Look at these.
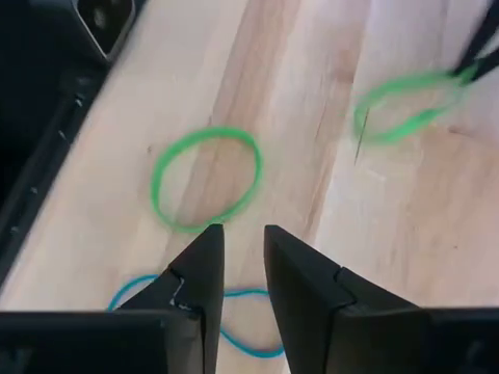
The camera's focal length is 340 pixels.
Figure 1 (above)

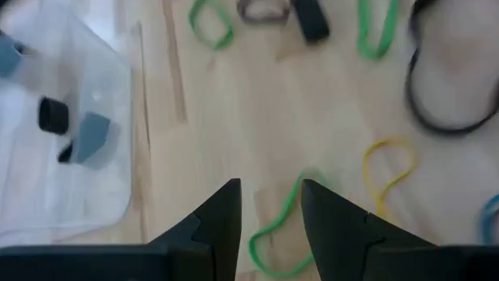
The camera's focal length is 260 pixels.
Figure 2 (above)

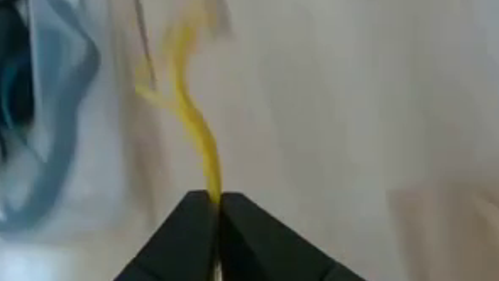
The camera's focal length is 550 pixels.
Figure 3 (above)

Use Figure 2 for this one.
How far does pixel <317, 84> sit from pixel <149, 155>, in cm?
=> about 16 cm
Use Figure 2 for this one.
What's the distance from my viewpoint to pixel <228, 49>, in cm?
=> about 24 cm
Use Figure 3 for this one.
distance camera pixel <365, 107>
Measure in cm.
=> about 21 cm
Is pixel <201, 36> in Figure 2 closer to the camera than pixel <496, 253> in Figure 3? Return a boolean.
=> false
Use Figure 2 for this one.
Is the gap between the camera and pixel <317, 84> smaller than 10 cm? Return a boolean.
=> false
